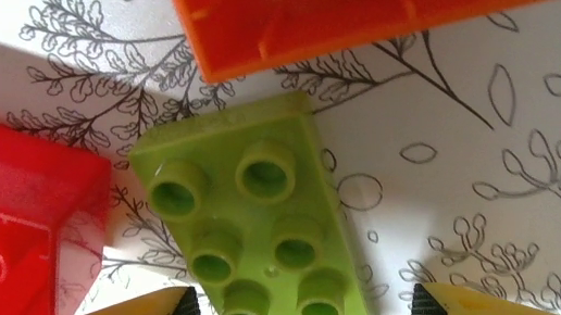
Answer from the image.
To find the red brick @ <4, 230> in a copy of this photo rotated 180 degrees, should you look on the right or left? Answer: right
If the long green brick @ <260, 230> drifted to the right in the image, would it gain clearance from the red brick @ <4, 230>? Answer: yes
